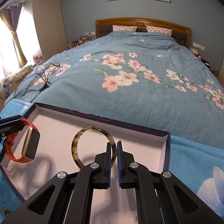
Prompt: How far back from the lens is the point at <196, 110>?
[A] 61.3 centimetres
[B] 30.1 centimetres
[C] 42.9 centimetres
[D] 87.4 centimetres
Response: [B] 30.1 centimetres

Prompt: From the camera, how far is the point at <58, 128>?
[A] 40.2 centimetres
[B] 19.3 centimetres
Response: [B] 19.3 centimetres

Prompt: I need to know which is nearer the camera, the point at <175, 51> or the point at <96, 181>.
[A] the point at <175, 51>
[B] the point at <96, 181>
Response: [B] the point at <96, 181>

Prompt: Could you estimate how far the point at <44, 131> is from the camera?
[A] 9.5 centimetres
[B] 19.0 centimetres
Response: [B] 19.0 centimetres

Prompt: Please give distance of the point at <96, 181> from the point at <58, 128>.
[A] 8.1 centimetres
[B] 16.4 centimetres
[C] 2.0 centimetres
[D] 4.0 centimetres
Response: [B] 16.4 centimetres

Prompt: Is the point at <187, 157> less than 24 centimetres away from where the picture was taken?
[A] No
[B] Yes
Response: [B] Yes

